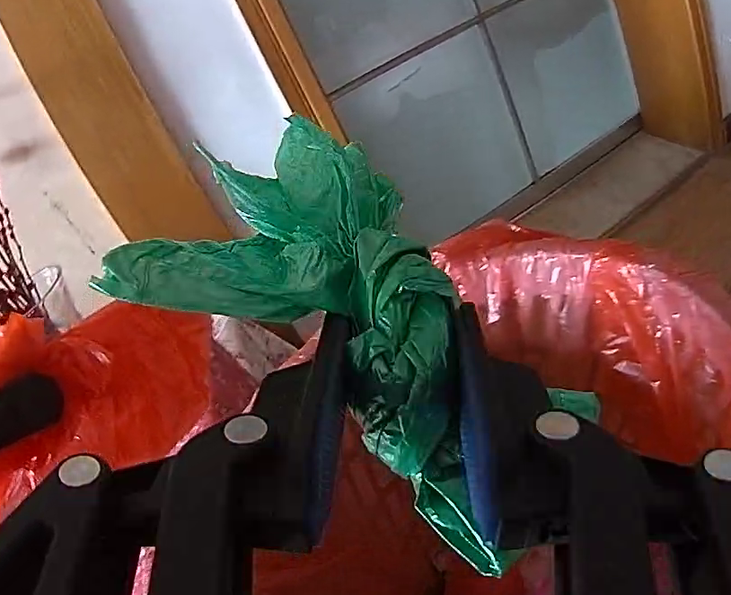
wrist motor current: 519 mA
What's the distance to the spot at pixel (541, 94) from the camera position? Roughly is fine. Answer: 1374 millimeters
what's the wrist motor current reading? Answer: 519 mA
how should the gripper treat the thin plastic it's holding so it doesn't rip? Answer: Grip gently, avoid sharp tugs
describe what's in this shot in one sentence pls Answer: A black gripper holds a twisted green plastic bag above shiny red plastic bags, with a wood-framed glass panel door behind.
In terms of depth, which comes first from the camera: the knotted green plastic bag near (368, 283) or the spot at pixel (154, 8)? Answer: the knotted green plastic bag near (368, 283)
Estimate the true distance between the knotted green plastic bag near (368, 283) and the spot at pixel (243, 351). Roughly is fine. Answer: 702 millimeters
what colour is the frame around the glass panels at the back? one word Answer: Brown
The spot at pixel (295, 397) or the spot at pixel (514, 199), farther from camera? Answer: the spot at pixel (514, 199)
